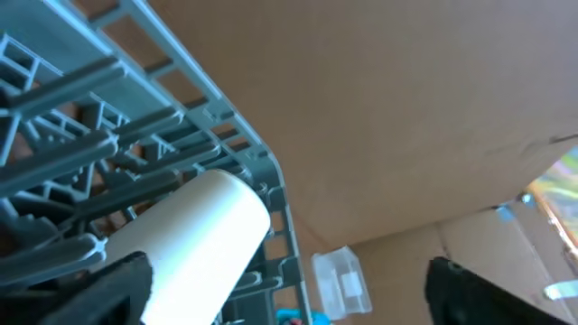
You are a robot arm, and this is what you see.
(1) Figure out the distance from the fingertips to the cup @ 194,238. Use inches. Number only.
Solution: 3.0
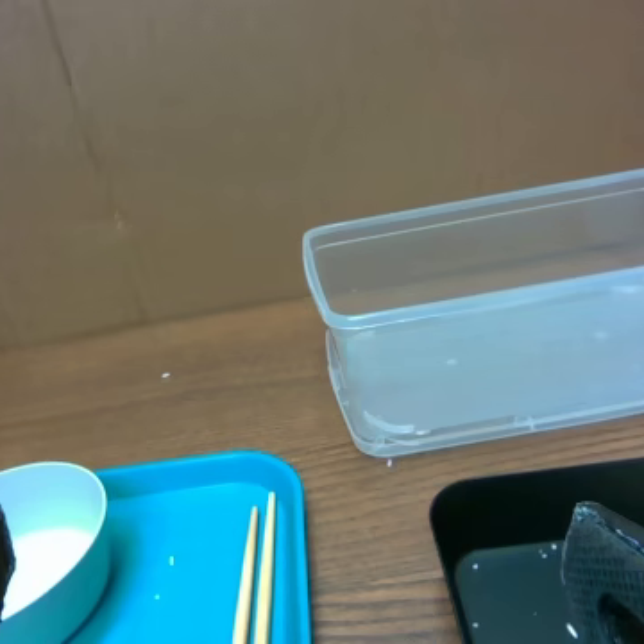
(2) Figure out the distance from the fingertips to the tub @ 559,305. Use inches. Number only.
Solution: 11.7
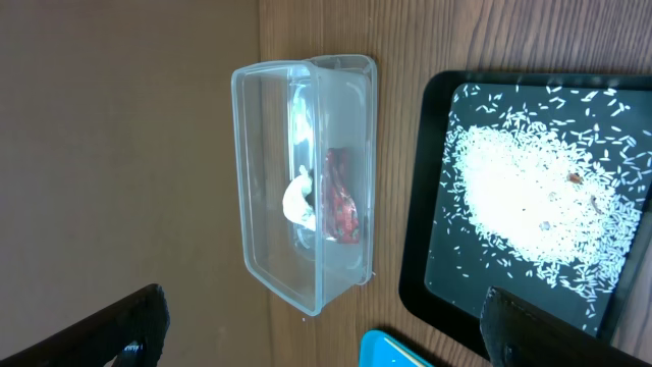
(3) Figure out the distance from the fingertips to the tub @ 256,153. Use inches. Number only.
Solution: 17.4
